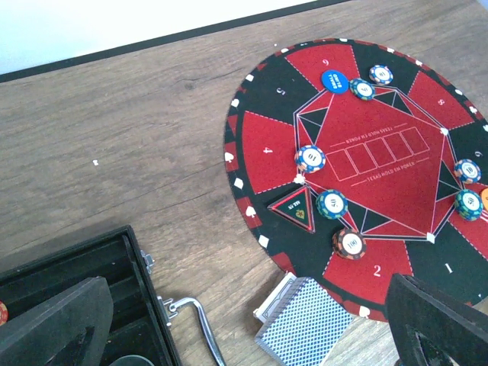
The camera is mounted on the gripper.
Query: How far is the fingertip position from the black case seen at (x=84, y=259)? Roughly is fine.
Result: The distance from the fingertips to the black case is 29 cm.
